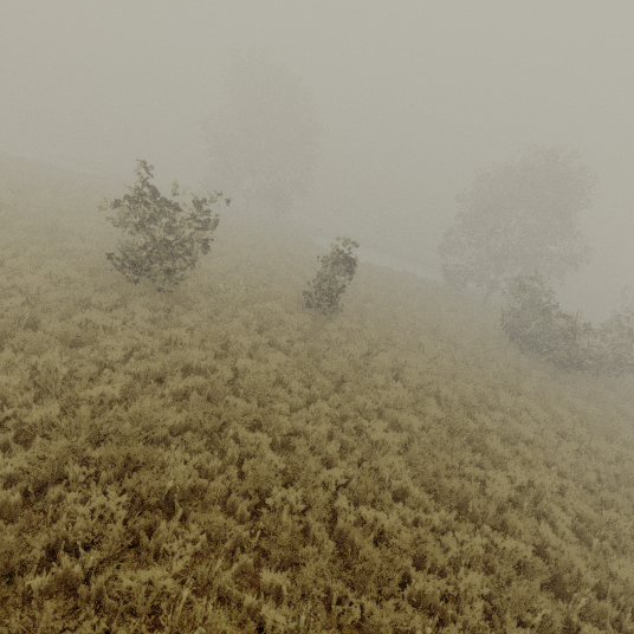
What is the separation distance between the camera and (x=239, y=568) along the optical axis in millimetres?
5130

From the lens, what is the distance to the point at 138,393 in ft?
25.1

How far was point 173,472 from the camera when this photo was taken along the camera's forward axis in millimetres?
5884

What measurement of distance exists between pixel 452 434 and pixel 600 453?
504cm

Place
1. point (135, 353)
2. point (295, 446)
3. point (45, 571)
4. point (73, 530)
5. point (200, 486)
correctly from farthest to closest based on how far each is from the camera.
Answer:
1. point (135, 353)
2. point (295, 446)
3. point (200, 486)
4. point (73, 530)
5. point (45, 571)

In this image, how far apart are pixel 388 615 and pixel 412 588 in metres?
0.69

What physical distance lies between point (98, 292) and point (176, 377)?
5.11 m

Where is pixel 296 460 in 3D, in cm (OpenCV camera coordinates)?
(-34, 246, 674)

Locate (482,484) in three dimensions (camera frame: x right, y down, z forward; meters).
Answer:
(3.69, 3.70, 8.46)

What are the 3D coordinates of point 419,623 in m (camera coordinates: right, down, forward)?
(1.30, 3.85, 4.95)

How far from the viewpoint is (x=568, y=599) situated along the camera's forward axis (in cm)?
582

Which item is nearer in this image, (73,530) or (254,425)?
(73,530)

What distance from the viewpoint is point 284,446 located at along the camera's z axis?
783 centimetres

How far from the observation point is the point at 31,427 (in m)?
6.46

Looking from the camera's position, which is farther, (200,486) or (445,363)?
(445,363)

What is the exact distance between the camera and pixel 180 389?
26.8 feet

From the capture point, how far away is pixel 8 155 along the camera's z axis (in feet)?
103

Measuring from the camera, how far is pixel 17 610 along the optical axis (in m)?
3.82

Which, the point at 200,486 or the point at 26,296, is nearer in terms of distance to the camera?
the point at 200,486

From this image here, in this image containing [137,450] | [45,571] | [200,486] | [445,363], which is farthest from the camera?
[445,363]

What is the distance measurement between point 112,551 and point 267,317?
8698 millimetres

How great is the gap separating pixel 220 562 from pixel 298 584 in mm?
1047

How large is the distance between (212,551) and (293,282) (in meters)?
15.6
